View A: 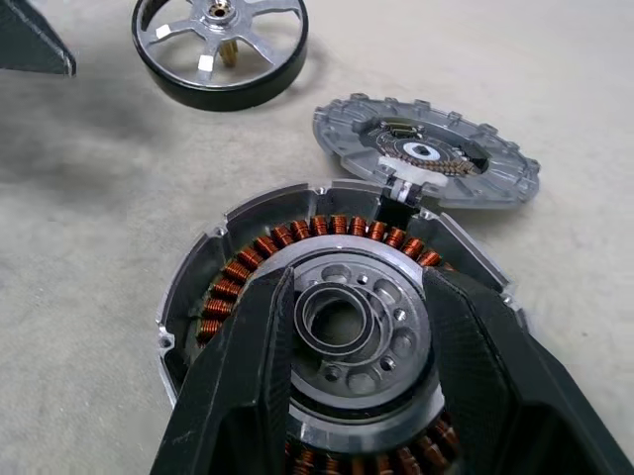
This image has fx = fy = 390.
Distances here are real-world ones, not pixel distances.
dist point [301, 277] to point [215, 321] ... 1in
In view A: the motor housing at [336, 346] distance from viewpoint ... 4in
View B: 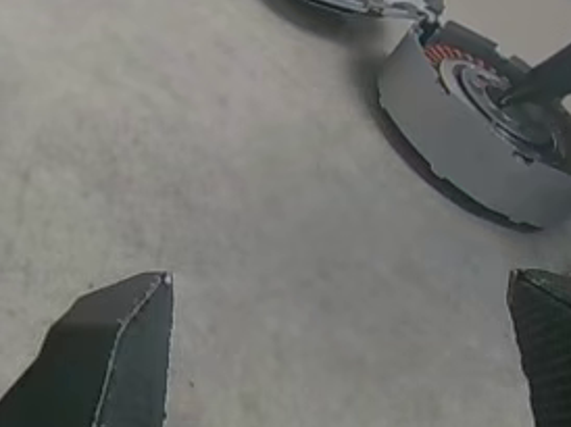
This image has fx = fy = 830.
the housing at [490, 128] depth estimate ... 11in
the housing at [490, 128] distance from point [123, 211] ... 6in
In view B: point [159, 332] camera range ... 4in
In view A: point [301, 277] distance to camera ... 4in
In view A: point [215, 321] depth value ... 4in
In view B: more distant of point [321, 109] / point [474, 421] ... point [321, 109]
